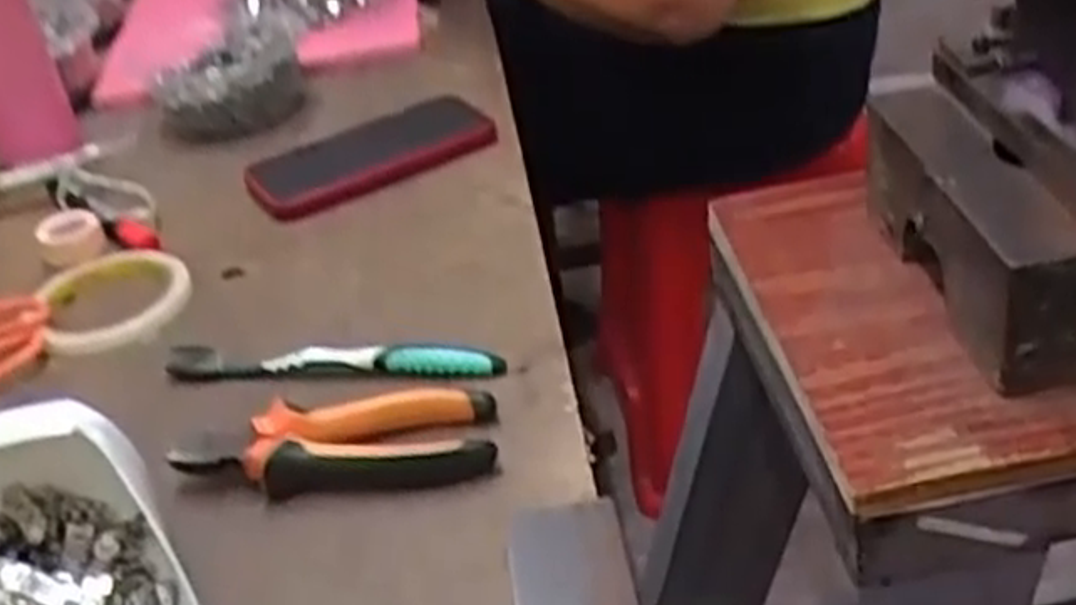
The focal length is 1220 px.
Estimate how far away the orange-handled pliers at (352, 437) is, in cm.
58.3
